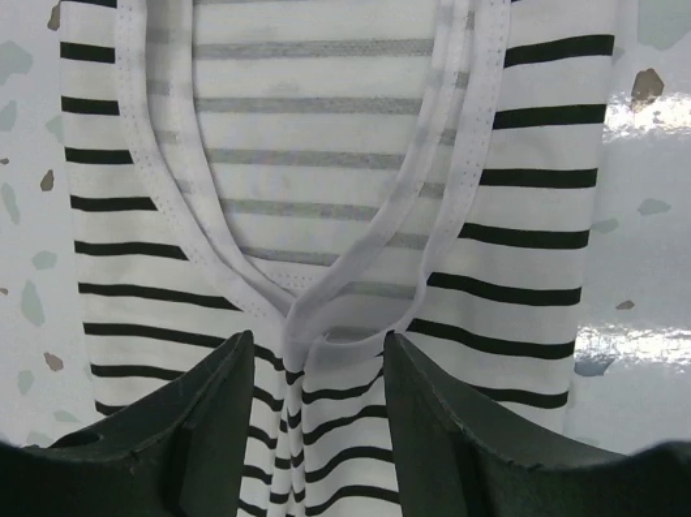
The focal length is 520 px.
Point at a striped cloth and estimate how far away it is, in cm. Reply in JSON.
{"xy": [325, 158], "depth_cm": 18.3}
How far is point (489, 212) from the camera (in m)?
0.172
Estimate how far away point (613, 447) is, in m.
0.182
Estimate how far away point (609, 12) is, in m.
0.148
